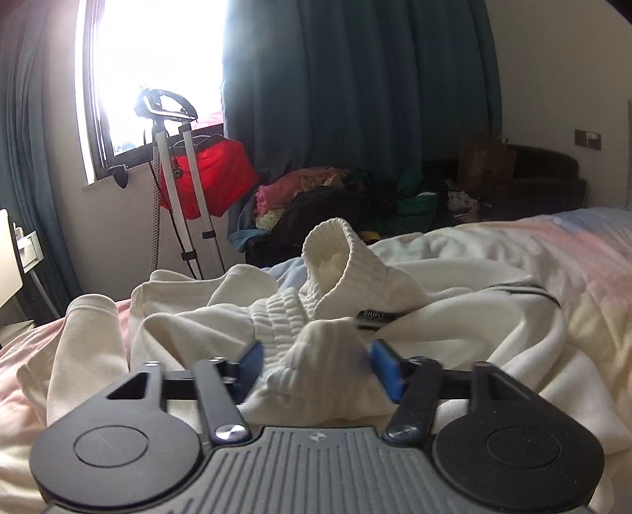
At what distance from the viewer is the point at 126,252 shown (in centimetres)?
127.1

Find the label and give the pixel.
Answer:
(377,315)

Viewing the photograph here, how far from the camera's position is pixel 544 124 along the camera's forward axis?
1.040m

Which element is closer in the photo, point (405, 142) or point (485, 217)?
point (485, 217)

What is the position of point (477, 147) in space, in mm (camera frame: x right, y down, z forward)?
(765, -606, 1157)

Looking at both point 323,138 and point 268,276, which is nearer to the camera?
point 268,276

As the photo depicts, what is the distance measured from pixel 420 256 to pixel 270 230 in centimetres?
73.8

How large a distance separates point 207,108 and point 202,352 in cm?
139.9

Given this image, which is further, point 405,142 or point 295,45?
point 405,142

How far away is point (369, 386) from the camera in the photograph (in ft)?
0.464

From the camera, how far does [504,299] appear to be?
19.9 centimetres

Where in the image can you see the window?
(154,67)

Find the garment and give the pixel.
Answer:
(435, 316)

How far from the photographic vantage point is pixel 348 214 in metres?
0.843

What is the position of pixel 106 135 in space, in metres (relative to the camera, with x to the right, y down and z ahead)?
(-1.115, -0.735, 1.121)

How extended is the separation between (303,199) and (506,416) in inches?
34.32

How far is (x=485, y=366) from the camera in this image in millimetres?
88

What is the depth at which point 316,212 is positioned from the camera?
852 millimetres

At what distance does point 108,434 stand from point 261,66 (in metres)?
1.348

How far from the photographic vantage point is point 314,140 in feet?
3.990
